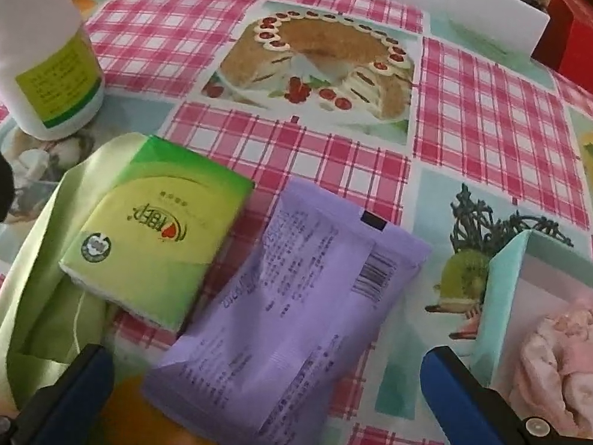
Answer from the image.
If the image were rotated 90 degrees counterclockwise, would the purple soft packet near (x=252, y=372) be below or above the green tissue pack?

Above.

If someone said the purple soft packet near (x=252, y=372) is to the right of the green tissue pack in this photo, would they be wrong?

No.

